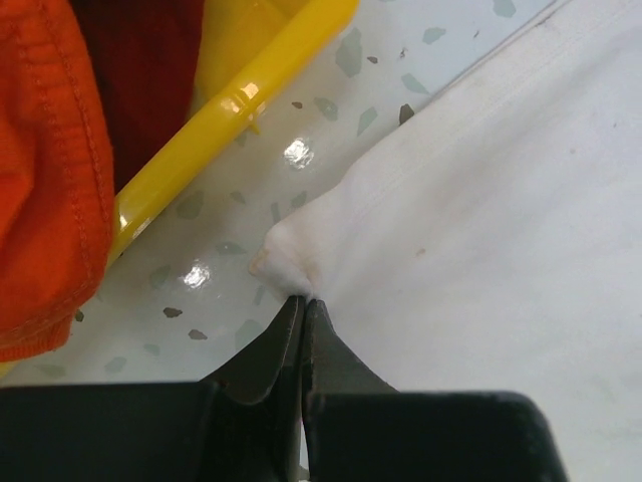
Operator: Pixel x=267, y=151 closer than 10 cm to the lens? True or false?
Robot: False.
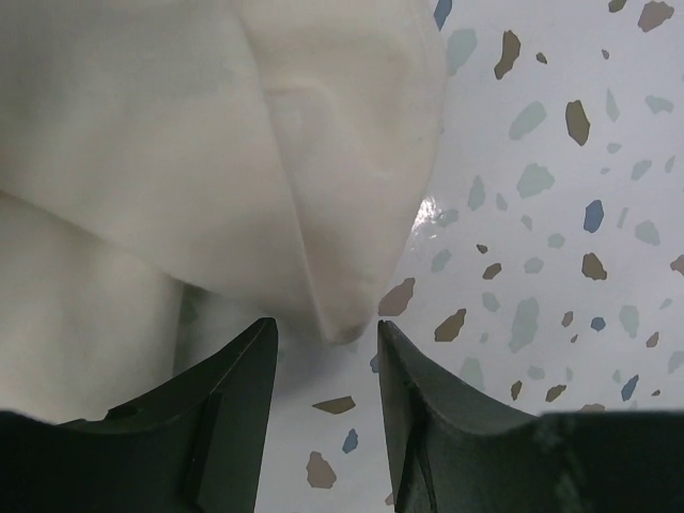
Operator: Pixel x=96, y=399 closer than 5 cm to the lens? True or false?
Robot: False.
